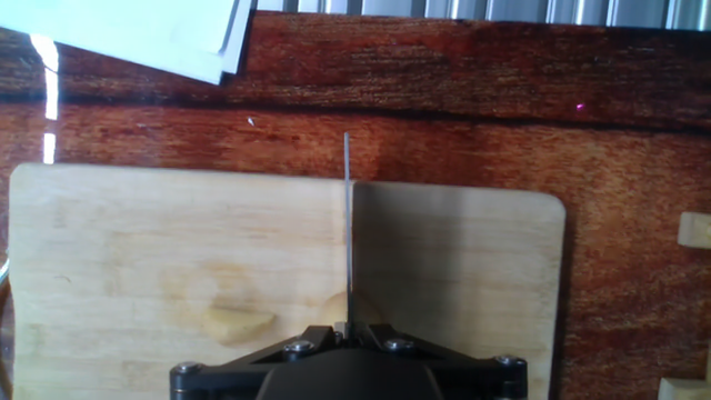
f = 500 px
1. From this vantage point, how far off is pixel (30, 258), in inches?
11.8in
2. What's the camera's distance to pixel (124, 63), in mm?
311mm
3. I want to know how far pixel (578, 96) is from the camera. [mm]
320mm
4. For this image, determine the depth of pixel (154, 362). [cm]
30.5cm
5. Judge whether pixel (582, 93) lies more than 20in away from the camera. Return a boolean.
False
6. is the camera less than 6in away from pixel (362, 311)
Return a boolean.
False
